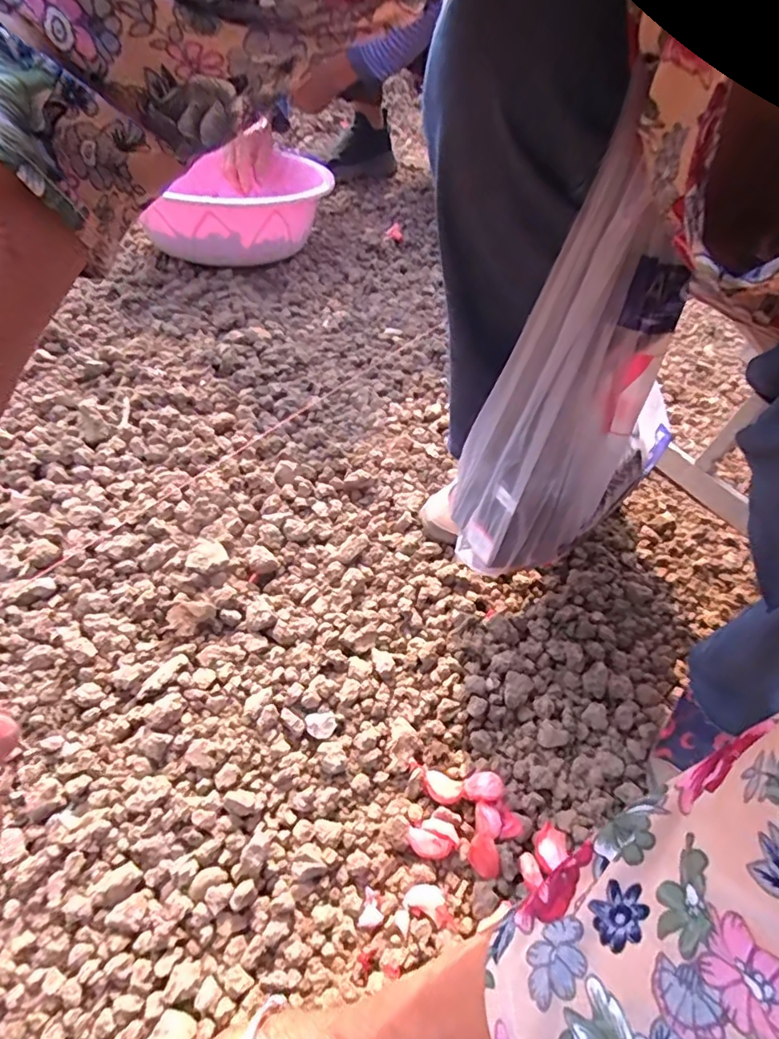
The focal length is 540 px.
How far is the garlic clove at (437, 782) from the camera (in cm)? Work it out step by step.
Endpoints: (412, 775), (462, 798)
Real size: about 4.1 cm
Size in the image = sqrt((462 - 412)^2 + (798 - 775)^2) = 55 px
Depth = focal length * real size / size in the image = 540 * 4.1 / 55 = 40.3 cm
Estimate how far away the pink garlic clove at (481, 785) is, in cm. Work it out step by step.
Endpoints: (463, 787), (504, 787)
Real size: about 3.0 cm
Size in the image = 504 - 463 = 41 px
Depth = focal length * real size / size in the image = 540 * 3.0 / 41 = 39.5 cm
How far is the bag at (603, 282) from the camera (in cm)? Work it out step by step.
Endpoints: (647, 79), (451, 519)
Real size: about 32.5 cm
Size in the image = sqrt((647 - 451)^2 + (519 - 79)^2) = 482 px
Depth = focal length * real size / size in the image = 540 * 32.5 / 482 = 36.4 cm
